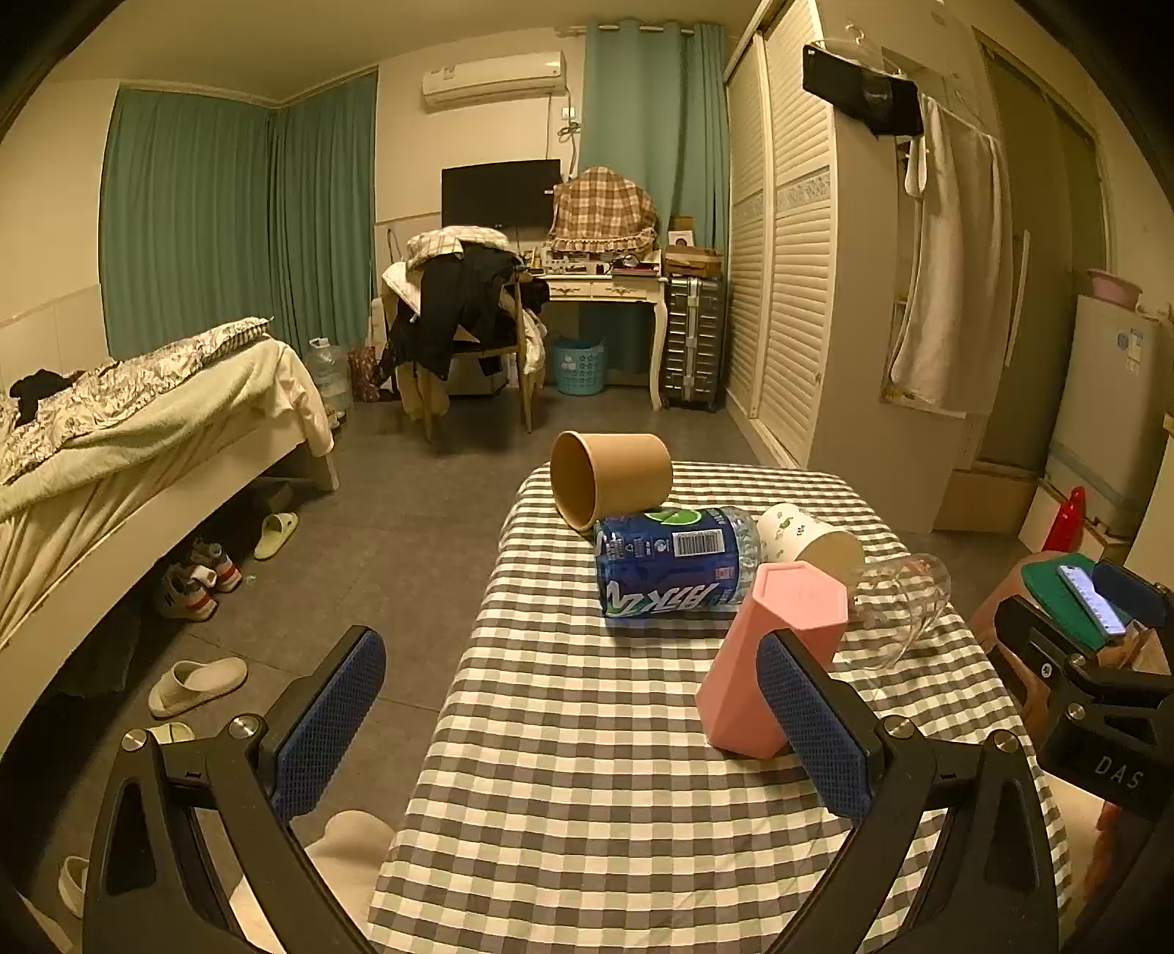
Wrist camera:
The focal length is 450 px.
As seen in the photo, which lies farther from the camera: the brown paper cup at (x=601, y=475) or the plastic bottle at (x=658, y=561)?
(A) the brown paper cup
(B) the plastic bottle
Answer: (A) the brown paper cup
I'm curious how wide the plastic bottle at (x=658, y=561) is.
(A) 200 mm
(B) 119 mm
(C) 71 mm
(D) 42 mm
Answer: (C) 71 mm
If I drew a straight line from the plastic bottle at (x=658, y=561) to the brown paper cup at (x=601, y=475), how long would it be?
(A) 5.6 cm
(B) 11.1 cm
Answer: (B) 11.1 cm
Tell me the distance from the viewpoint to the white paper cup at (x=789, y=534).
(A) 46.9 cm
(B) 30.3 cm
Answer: (B) 30.3 cm
